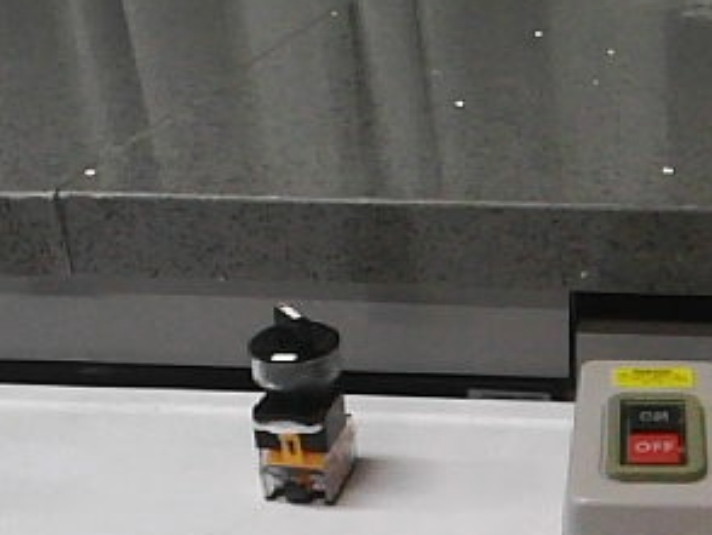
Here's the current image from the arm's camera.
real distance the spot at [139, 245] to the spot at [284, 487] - 0.134 metres.
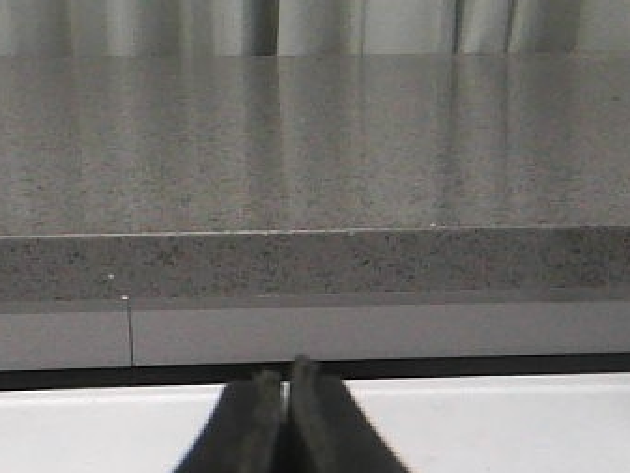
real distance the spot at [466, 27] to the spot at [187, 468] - 1.081 metres.
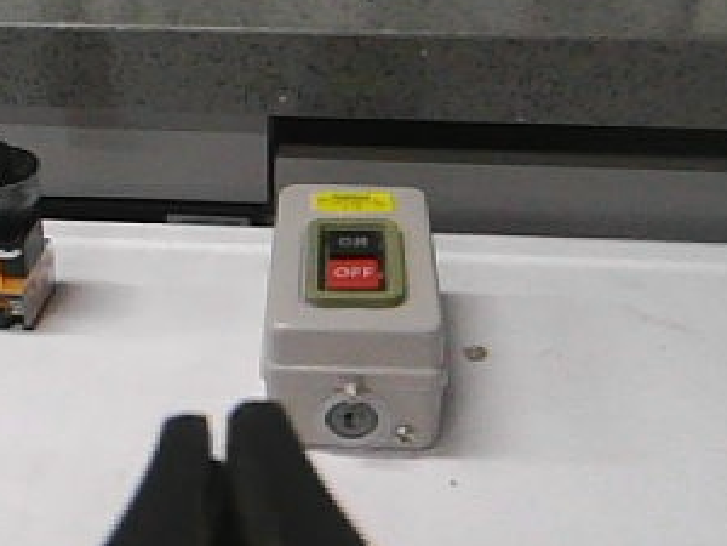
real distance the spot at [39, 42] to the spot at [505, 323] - 0.221 metres.
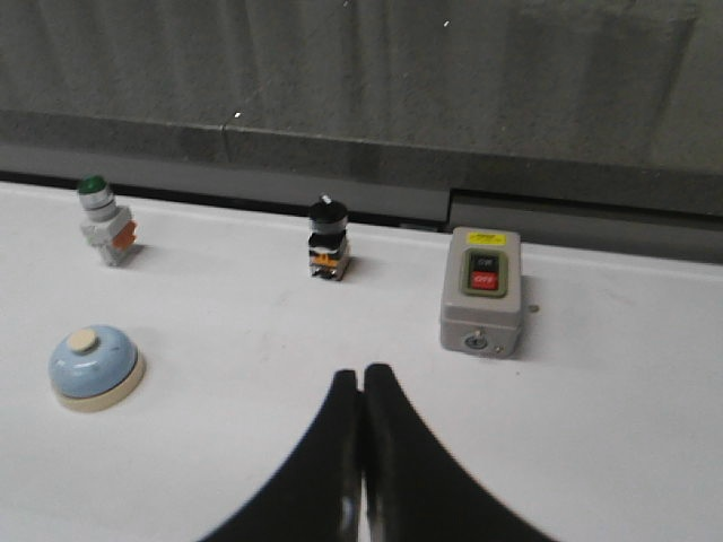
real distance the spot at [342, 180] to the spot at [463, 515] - 0.505 metres.
